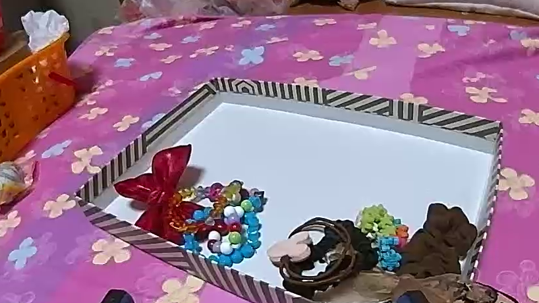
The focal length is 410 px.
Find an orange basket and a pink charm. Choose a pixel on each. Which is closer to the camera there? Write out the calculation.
Orange basket: at (22, 101), depth ≈ 52.5 cm
Pink charm: at (296, 247), depth ≈ 28.0 cm
Comparison: 28.0 < 52.5
Closer to the camera: pink charm
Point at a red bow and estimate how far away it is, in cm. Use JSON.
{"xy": [154, 188], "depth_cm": 35.8}
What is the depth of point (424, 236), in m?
0.261
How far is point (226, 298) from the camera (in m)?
0.281
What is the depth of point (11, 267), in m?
0.346
